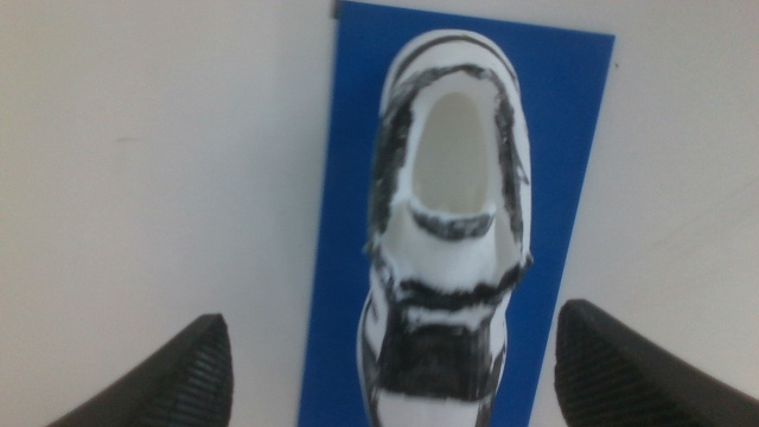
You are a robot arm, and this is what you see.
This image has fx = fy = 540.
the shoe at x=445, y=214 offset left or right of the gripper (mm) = right: 13
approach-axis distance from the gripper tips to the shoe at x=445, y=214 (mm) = 33
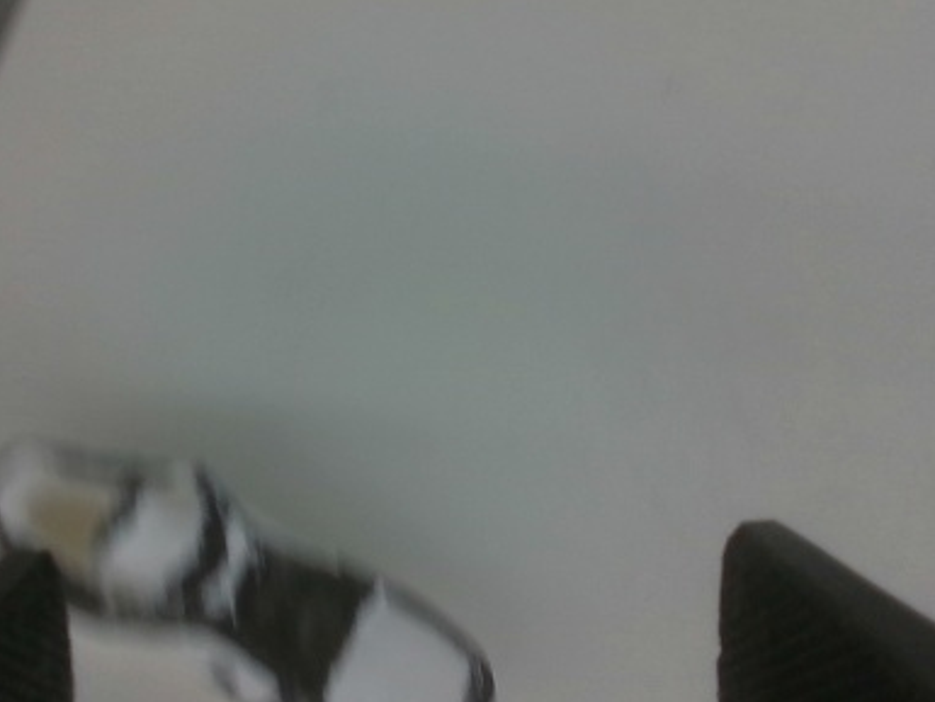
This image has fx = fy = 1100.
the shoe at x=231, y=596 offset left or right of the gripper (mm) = left: 42
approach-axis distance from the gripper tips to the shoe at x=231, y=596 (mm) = 149
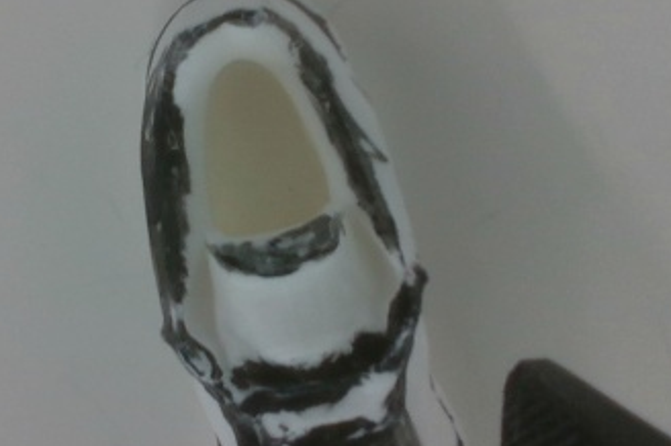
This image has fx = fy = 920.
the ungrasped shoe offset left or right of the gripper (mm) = right: 9
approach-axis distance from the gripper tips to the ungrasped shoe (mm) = 33
